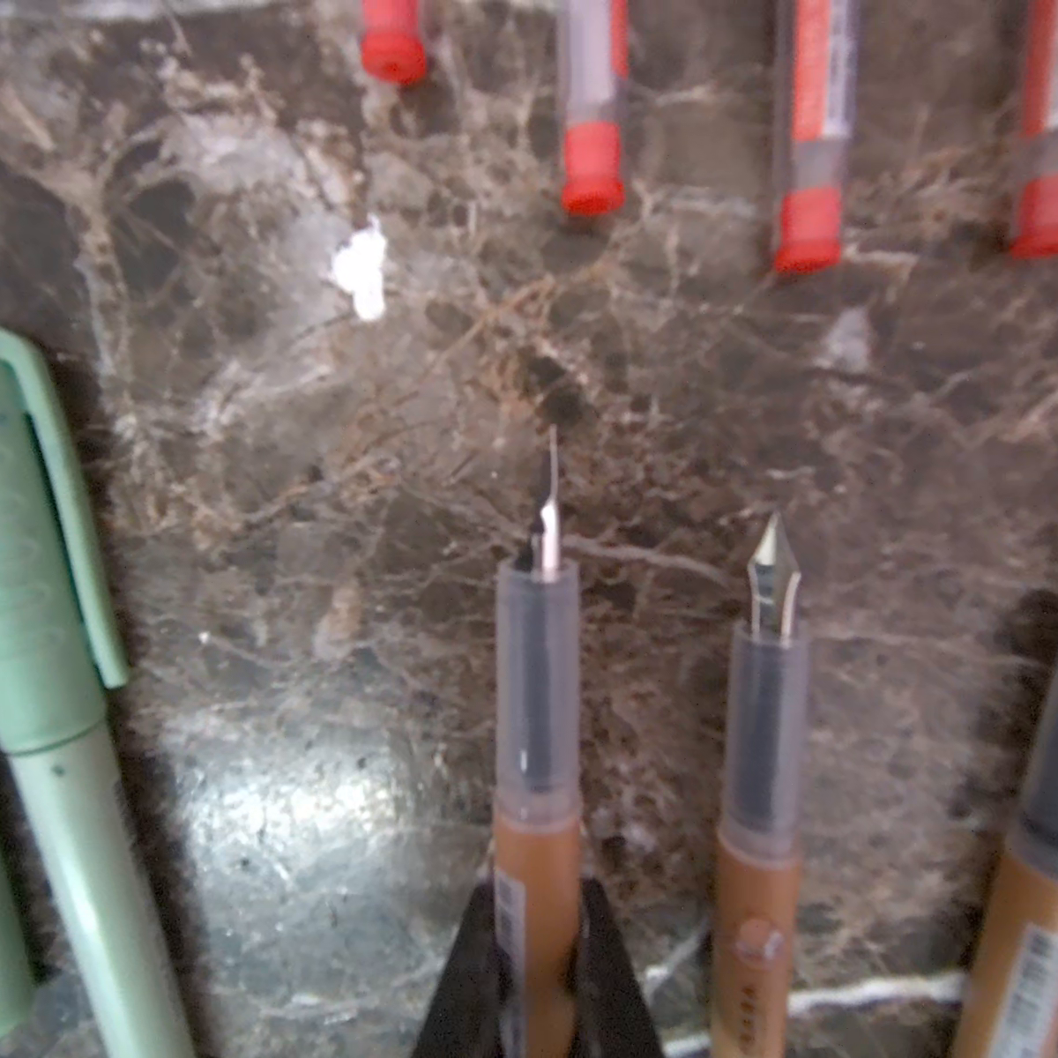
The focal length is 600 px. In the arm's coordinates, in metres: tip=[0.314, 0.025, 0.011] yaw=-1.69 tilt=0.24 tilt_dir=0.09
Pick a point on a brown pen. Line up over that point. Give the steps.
Brown pen: at (539, 835)
Going straight down, the gripper lands at: (524, 869)
Offset right in the image ≈ 0.003 m
Offset up in the image ≈ 0.017 m
Image right, in the arm's axes = (cos(yaw), sin(yaw)) = (cos(-1.69), sin(-1.69)) = (-0.119, -0.993)
Image up, in the arm's axes = (-sin(yaw), cos(yaw)) = (0.993, -0.119)
Move = offset right × image right + offset up × image up = 0.003 × (-0.119, -0.993) + 0.017 × (0.993, -0.119) = (0.017, -0.005) m
Goal = tip + move = (0.314, 0.025) + (0.017, -0.005) = (0.331, 0.020) m
Length of the move = √(0.017² + (-0.005)²) = 0.018 m
Already lined up (within 0.02 m)? 0.018 < 0.02, so yes
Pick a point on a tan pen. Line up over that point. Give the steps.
Tan pen: at (1050, 879)
Going straight down, the gripper lands at: (524, 869)
Offset right in the image ≈ 0.076 m
Offset up in the image ≈ 0.005 m
Image right, in the arm's axes = (cos(yaw), sin(yaw)) = (cos(-1.69), sin(-1.69)) = (-0.119, -0.993)
Image up, in the arm's axes = (-sin(yaw), cos(yaw)) = (0.993, -0.119)
Move = offset right × image right + offset up × image up = 0.076 × (-0.119, -0.993) + 0.005 × (0.993, -0.119) = (-0.004, -0.076) m
Goal = tip + move = (0.314, 0.025) + (-0.004, -0.076) = (0.310, -0.051) m
Length of the move = √((-0.004)² + (-0.076)²) = 0.076 m
Already lined up (within 0.02 m)? 0.076 ≥ 0.02, so no
